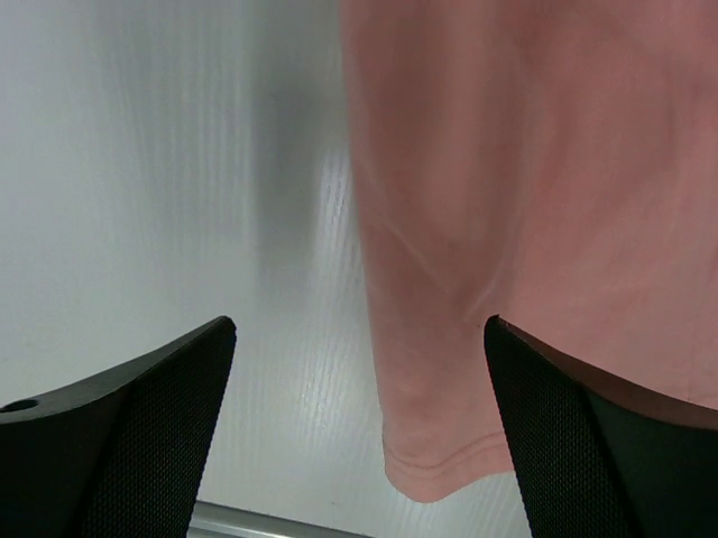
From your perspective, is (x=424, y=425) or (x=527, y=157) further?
(x=424, y=425)

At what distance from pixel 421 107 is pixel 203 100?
0.079m

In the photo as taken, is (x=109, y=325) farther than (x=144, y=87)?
Yes

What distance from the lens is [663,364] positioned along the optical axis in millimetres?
190

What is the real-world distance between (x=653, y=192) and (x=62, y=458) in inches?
7.21

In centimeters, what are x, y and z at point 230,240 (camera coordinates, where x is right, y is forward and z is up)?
(-5.5, 18.8, 1.3)

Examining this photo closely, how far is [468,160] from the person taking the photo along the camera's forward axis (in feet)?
0.514

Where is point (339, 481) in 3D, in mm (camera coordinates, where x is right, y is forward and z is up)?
(-12, 253, -121)

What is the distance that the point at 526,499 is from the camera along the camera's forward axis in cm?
11.3

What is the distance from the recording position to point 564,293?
0.178 metres

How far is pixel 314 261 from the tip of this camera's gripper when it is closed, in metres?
0.047

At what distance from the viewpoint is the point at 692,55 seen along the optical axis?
0.446 feet

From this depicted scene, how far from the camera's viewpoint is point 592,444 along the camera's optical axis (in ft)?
0.262

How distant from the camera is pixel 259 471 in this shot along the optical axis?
25.6 centimetres

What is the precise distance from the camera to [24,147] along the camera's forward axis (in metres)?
0.179

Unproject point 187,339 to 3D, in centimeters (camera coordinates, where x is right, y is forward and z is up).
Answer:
(-4.7, 12.0, -1.9)

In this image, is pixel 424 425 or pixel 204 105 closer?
pixel 204 105

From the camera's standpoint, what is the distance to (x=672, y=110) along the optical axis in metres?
0.143

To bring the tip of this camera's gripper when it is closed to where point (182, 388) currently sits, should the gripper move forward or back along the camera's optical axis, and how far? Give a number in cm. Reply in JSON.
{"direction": "back", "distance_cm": 4.2}

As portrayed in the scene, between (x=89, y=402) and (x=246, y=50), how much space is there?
0.410 ft

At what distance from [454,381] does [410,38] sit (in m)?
0.142

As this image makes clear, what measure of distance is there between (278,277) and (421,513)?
0.560 feet

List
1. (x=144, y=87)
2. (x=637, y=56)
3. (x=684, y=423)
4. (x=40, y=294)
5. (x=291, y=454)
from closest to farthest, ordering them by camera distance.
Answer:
1. (x=684, y=423)
2. (x=637, y=56)
3. (x=144, y=87)
4. (x=40, y=294)
5. (x=291, y=454)

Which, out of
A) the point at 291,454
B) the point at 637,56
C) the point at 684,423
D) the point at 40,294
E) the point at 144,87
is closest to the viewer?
the point at 684,423

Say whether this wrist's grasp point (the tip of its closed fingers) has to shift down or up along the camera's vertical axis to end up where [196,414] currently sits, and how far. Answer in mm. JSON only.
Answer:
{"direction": "down", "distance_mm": 21}

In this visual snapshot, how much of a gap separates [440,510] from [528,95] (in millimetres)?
226

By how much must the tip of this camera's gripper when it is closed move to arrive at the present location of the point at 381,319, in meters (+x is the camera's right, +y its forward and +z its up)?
(0.010, 0.046, -0.005)
